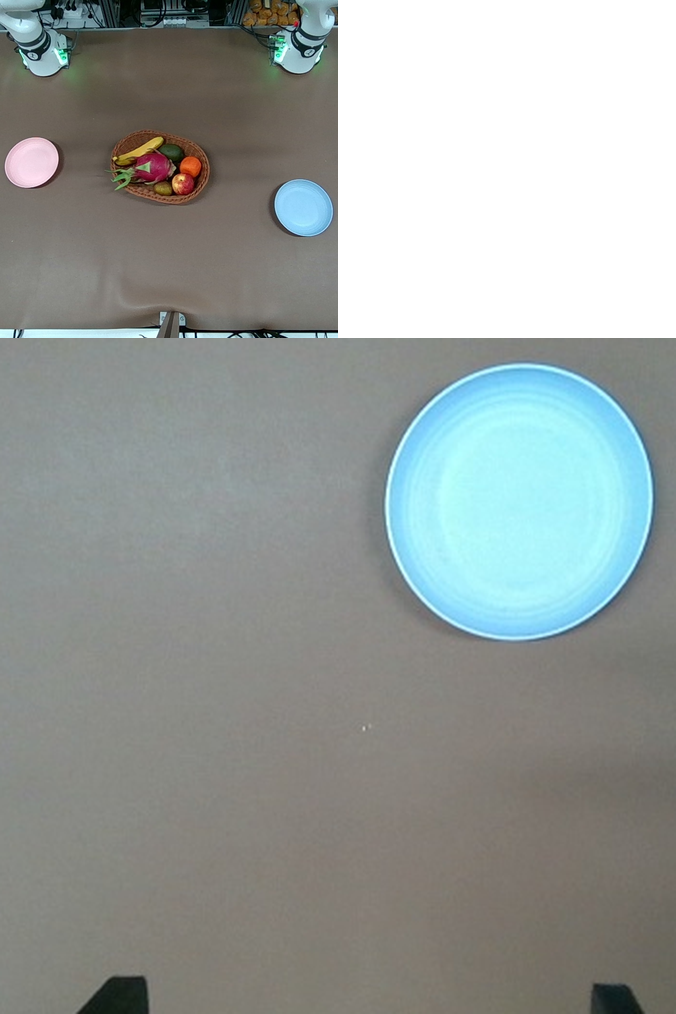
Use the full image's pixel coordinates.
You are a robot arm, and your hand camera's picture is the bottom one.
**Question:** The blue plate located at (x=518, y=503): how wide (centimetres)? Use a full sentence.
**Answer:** Edge to edge, the blue plate located at (x=518, y=503) spans 20.0 centimetres.

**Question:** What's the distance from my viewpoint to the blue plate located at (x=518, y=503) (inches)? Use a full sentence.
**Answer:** Seen from the camera, the blue plate located at (x=518, y=503) lies at a depth of 22.6 inches.

